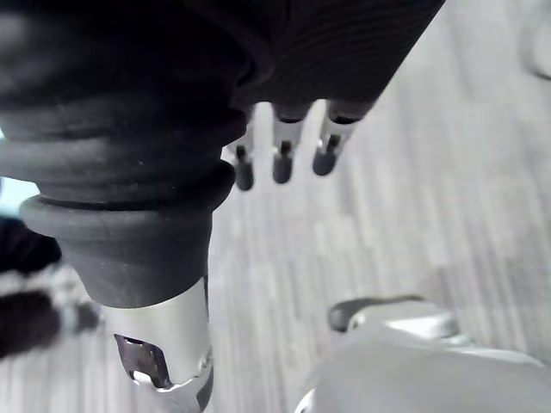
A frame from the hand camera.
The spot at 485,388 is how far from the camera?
about 19 centimeters

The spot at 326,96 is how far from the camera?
about 9 centimeters

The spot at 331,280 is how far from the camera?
about 60 centimeters

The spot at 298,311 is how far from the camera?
about 62 centimeters

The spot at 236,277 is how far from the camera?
about 70 centimeters

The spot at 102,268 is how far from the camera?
about 6 centimeters

